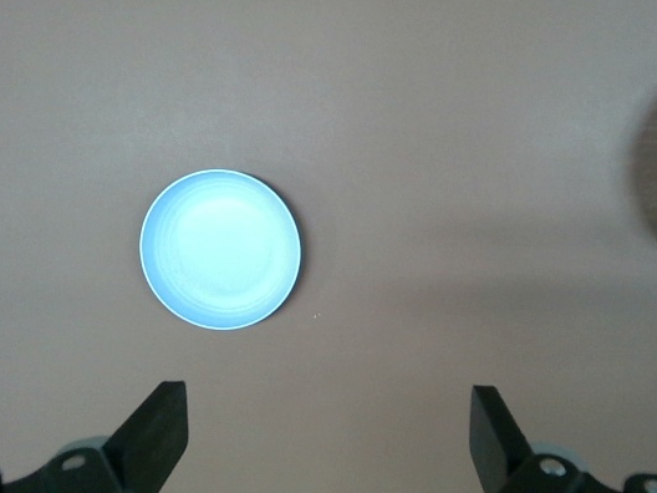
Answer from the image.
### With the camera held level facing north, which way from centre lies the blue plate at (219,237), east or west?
West

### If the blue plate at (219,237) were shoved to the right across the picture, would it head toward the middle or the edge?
The middle

